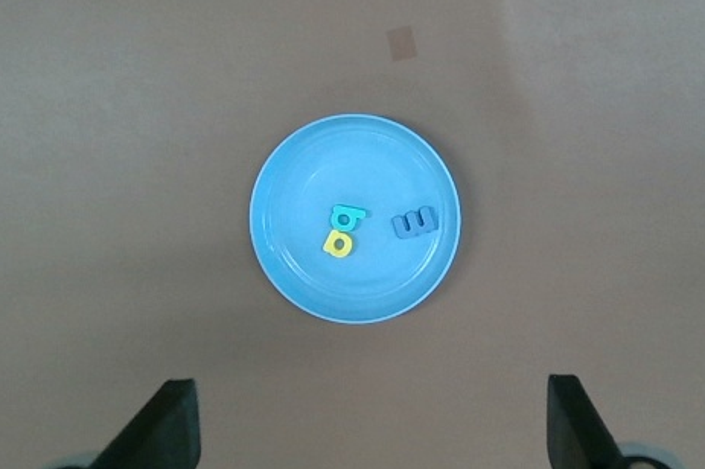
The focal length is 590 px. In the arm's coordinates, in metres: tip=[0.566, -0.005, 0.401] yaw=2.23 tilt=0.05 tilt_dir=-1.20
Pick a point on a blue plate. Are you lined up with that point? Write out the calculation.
Blue plate: at (352, 268)
Spot straight below the gripper: (421, 198)
Gap right in the image: about -0.069 m
Gap up in the image: about -0.068 m
Image right, in the arm's axes = (cos(yaw), sin(yaw)) = (cos(2.23), sin(2.23)) = (-0.612, 0.790)
Image up, in the arm's axes = (-sin(yaw), cos(yaw)) = (-0.790, -0.612)
Move = gap right * image right + gap up * image up = -0.069 * (-0.612, 0.790) + (-0.068) * (-0.790, -0.612) = (0.096, -0.013) m
New position = tip + move = (0.566, -0.005) + (0.096, -0.013) = (0.662, -0.018) m
Length of the move = sqrt(0.096^2 + (-0.013)^2) = 0.097 m
Lined up (within 0.02 m)? 0.097 >= 0.02, so no
